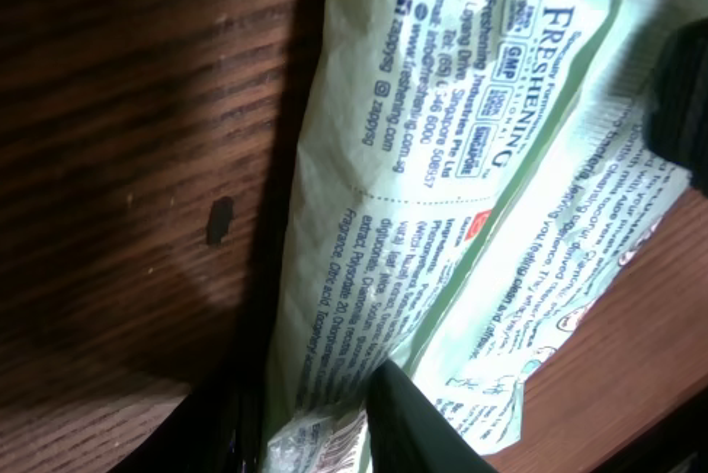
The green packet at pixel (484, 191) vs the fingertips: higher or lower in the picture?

The green packet at pixel (484, 191) is higher in the picture.

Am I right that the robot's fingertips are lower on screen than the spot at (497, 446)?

No.

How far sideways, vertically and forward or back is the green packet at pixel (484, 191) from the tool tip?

The gripper-frame move from the fingertips to the green packet at pixel (484, 191) is 27 mm to the right, 45 mm up and 6 mm back.

